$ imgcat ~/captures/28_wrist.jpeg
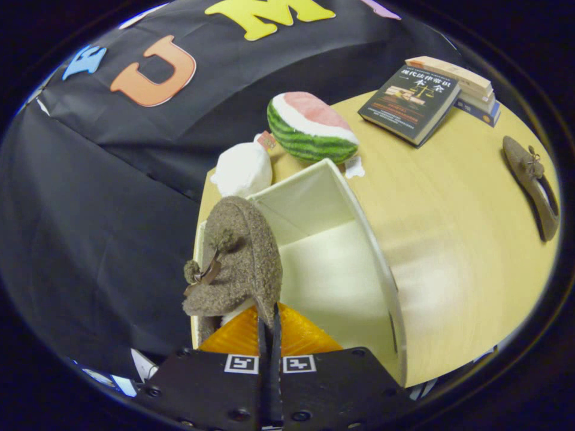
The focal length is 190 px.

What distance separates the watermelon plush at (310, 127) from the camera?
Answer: 30.3 centimeters
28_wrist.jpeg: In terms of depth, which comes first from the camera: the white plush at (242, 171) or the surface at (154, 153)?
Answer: The white plush at (242, 171)
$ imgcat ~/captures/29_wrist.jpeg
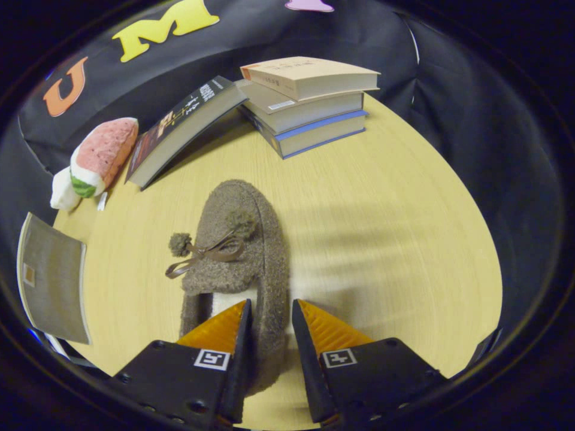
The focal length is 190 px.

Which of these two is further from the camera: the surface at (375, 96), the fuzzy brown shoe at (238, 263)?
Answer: The surface at (375, 96)
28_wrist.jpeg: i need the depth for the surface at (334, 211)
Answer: 24.9 centimeters
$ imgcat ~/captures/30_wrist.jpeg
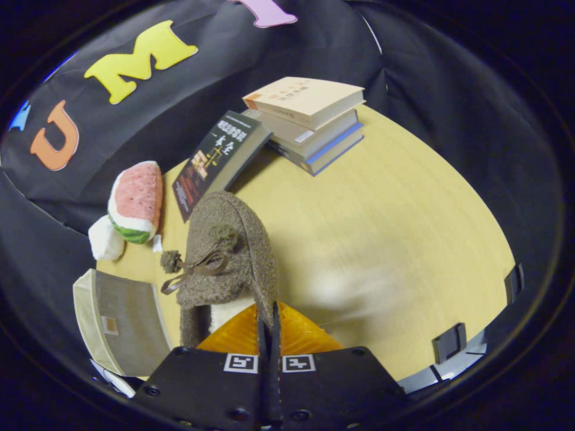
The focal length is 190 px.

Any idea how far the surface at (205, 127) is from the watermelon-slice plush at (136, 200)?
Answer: 37.8 centimeters
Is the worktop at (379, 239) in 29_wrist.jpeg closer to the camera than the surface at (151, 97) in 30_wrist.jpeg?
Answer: Yes
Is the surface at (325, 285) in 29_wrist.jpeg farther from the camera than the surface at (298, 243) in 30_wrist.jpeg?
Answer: No
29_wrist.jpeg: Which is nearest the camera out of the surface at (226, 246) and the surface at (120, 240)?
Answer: The surface at (226, 246)
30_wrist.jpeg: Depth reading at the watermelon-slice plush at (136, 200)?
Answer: 36.6 centimeters
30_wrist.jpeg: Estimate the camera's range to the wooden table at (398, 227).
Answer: 26.6 centimeters
